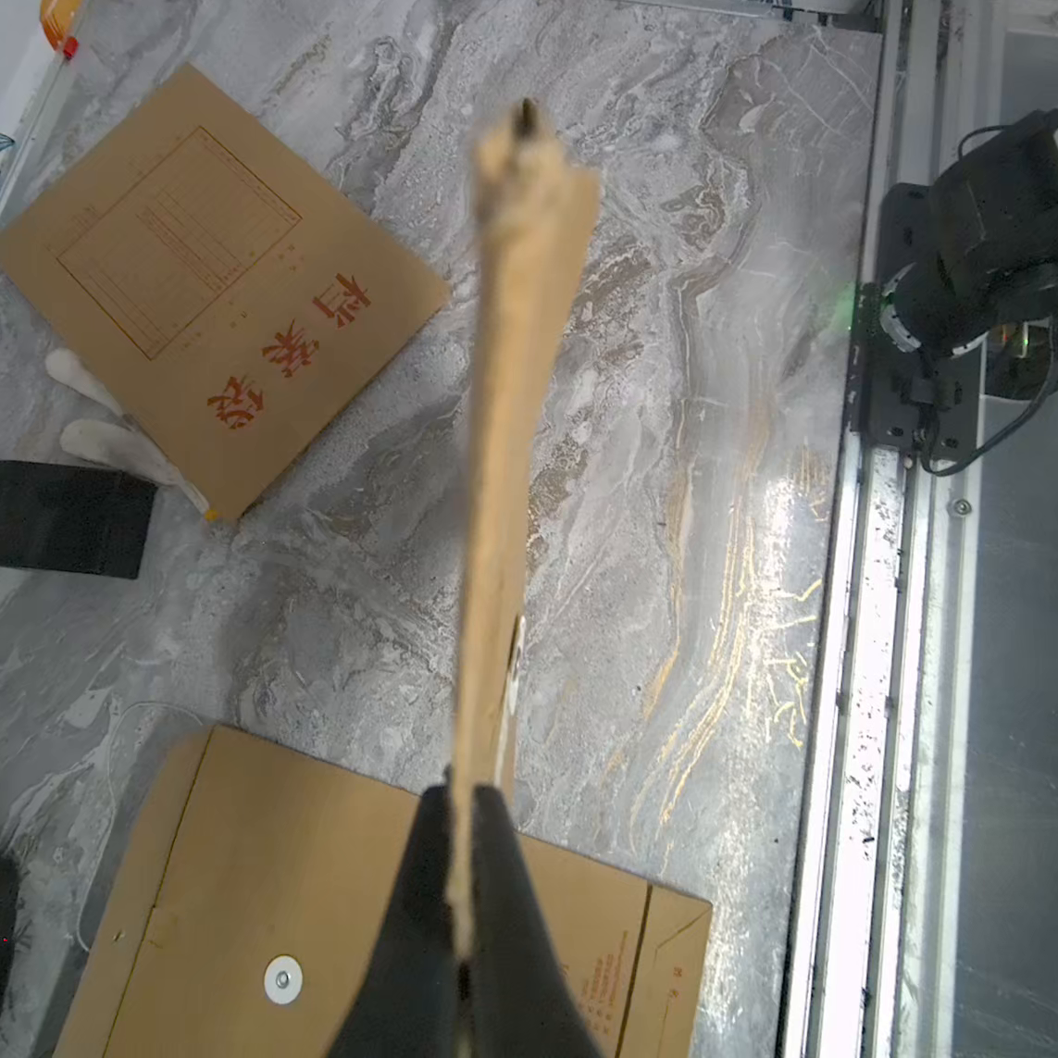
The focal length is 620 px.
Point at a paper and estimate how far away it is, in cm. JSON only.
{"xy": [231, 296], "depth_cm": 49.7}
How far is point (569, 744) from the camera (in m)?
0.410
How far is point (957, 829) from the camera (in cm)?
38.1
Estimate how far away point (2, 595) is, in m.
0.461
